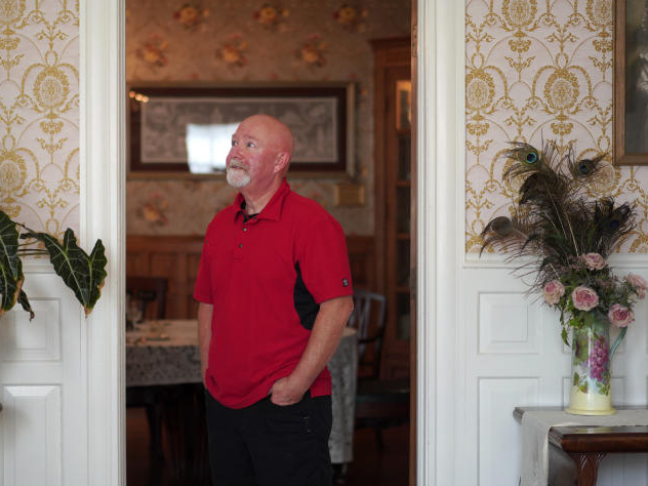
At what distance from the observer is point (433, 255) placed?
342 centimetres

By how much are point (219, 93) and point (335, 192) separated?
108 centimetres

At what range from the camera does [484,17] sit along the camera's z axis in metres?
3.44

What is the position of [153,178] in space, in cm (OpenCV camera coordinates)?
(-122, -46, 709)

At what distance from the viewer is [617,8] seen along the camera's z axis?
348 centimetres

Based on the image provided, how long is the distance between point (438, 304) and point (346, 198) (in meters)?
3.73

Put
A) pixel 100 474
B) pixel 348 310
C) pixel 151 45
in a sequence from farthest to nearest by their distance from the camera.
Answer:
pixel 151 45, pixel 100 474, pixel 348 310

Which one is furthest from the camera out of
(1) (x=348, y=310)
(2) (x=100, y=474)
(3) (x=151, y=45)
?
(3) (x=151, y=45)

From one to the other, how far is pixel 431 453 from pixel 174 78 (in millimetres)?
4373

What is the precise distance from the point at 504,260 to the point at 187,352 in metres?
1.82

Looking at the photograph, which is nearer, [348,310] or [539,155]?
[348,310]

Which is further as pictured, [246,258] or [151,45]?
[151,45]

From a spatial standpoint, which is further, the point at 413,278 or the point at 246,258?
the point at 413,278

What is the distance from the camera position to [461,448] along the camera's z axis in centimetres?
342

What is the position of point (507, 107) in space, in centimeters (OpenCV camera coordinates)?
(62, -46, 345)

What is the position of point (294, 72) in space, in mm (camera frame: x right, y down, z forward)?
(-209, -1215, 7139)

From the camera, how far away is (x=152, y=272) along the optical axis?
23.1 ft

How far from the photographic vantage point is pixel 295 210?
113 inches

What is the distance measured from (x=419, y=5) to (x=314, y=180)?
3.69m

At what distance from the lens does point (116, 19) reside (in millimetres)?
3340

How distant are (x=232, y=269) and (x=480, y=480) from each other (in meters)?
1.20

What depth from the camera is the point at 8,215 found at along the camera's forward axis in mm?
3284

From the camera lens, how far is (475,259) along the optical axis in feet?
11.2
